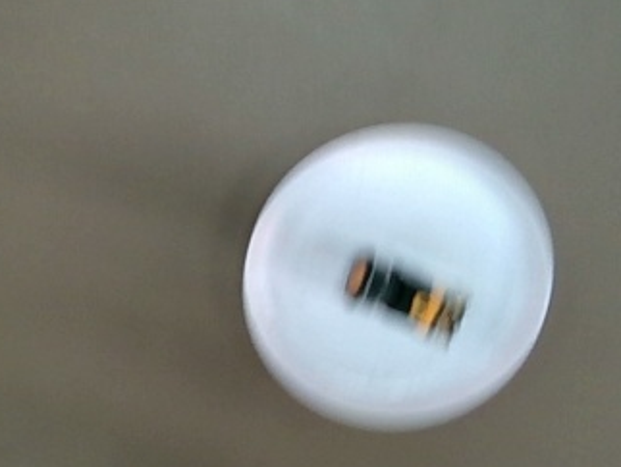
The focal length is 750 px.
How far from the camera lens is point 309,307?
490mm

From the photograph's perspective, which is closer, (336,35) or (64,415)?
(336,35)

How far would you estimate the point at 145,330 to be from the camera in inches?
19.55

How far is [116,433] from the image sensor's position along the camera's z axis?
0.513 meters

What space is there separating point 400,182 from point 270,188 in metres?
0.079

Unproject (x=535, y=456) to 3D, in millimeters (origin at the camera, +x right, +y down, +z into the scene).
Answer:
(146, 148, 515)

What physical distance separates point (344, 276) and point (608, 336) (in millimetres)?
169

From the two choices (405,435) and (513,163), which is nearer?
(513,163)

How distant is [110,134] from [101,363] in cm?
15.9

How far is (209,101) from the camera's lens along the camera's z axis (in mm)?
465

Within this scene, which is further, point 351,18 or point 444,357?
point 444,357

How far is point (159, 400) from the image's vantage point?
507mm

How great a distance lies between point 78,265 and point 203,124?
12.8 cm

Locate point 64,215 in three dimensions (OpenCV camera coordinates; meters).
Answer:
(-0.163, -0.013, 0.480)

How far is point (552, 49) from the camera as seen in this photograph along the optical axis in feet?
1.512

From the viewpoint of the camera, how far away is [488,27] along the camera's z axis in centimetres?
45.8

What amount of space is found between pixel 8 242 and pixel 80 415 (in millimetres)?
134

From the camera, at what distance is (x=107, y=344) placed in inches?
19.63

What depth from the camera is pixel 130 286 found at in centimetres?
49.0

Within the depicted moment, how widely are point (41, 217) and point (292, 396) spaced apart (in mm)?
208

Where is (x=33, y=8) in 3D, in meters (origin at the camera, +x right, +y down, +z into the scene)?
(-0.173, -0.142, 0.452)
